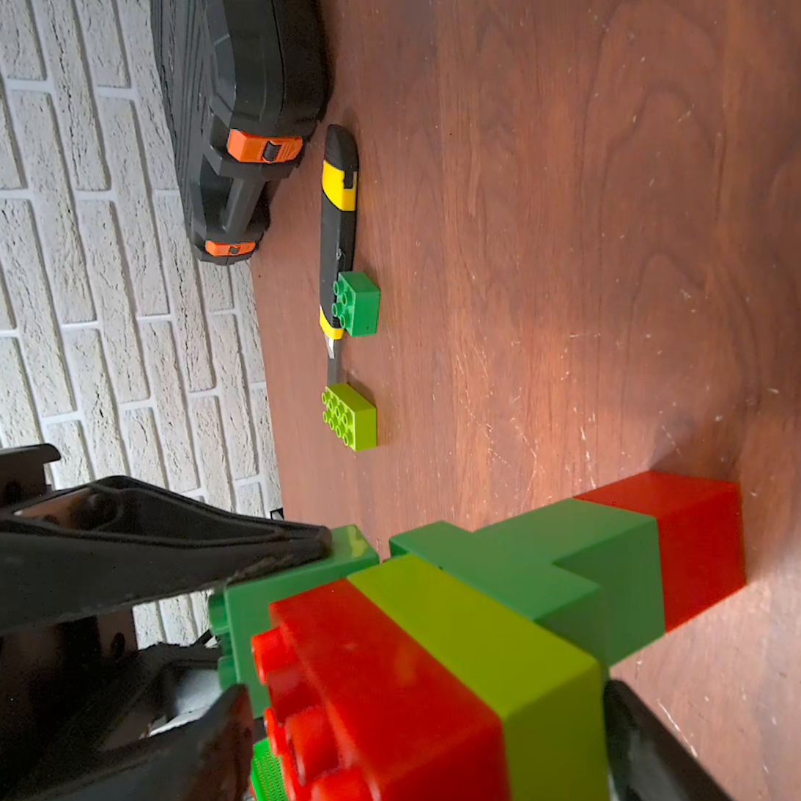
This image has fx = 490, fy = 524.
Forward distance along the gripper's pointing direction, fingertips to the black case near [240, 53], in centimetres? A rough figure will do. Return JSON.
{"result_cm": 31}
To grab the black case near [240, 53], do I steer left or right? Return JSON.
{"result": "left"}
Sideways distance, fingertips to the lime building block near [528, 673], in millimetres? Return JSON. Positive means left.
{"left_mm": -15}
